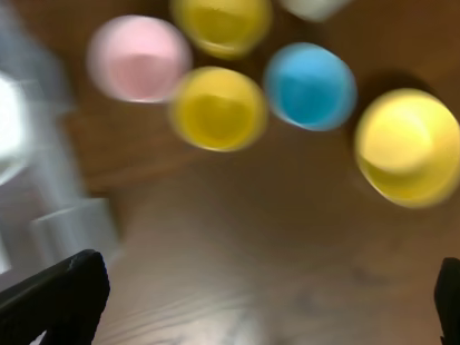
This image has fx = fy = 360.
Q: does the blue bowl seen at <310, 86> fall within 200 millimetres of gripper tips
True or false?
A: False.
Q: How far off is the yellow bowl seen at <411, 147> from the hand's fingertips (mm)? Tell me briefly.
A: Close to 383 millimetres.
